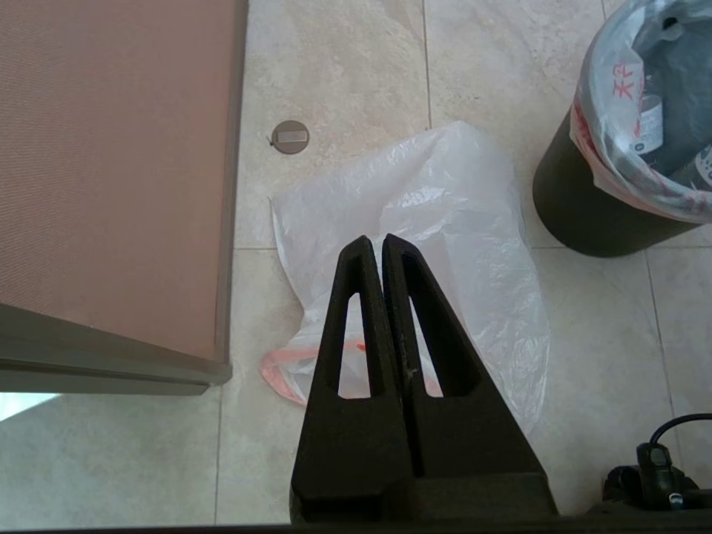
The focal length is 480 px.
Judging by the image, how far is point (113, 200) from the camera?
0.348 m

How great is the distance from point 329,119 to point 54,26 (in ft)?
1.753

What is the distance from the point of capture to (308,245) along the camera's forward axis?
660mm

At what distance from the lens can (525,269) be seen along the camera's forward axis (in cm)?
59.0

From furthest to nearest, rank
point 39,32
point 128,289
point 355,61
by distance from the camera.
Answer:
point 355,61 → point 128,289 → point 39,32

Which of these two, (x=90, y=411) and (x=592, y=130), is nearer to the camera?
(x=592, y=130)

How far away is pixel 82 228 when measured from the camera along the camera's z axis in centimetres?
30.5

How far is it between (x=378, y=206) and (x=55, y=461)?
53.3cm

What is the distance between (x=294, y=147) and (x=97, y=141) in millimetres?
464

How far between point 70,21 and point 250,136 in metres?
0.482

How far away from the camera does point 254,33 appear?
2.734ft

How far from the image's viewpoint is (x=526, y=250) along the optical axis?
0.587 metres

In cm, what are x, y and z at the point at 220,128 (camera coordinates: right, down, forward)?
(-18.6, -18.8, 66.0)

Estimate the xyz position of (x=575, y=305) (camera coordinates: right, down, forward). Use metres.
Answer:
(0.311, 0.056, 0.709)

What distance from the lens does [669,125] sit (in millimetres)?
617

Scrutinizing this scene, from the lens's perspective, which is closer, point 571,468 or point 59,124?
point 59,124

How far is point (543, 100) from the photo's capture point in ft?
2.696
